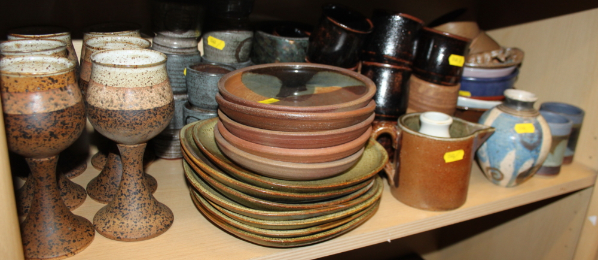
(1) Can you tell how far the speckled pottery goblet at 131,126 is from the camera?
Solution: Looks like 39.7 centimeters.
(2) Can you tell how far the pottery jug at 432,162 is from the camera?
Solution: Looks like 51.0 centimeters.
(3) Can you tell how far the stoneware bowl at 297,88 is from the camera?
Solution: Looks like 53.8 centimeters.
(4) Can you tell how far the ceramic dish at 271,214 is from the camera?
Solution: Looks like 42.6 centimeters.
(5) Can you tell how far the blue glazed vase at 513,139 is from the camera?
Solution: Looks like 57.5 centimeters.
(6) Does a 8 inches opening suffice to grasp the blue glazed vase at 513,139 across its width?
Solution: Yes.
